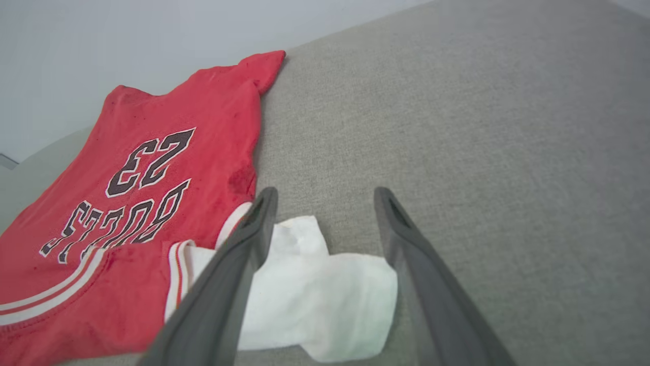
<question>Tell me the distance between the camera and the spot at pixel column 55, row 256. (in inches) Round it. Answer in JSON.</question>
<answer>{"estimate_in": 9}</answer>
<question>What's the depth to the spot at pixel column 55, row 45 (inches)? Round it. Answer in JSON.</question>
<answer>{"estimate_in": 20}</answer>
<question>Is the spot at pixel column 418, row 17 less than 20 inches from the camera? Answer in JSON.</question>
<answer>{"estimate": true}</answer>
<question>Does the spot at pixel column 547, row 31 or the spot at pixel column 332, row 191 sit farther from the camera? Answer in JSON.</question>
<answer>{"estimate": "spot at pixel column 547, row 31"}</answer>
